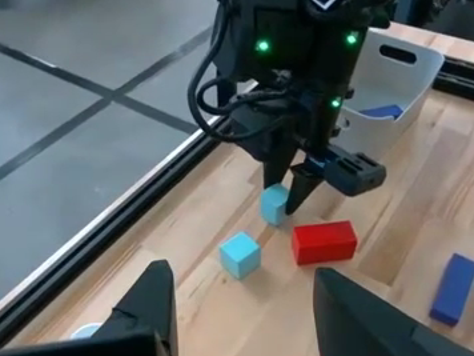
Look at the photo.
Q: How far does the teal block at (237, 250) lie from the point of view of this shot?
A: Approximately 42.5 centimeters
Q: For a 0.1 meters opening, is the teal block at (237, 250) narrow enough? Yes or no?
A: Yes
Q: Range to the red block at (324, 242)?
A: Approximately 43.0 centimeters
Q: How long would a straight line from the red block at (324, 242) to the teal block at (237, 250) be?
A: Approximately 8.6 centimeters
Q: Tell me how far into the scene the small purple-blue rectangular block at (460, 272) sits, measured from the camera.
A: Approximately 42.2 centimeters
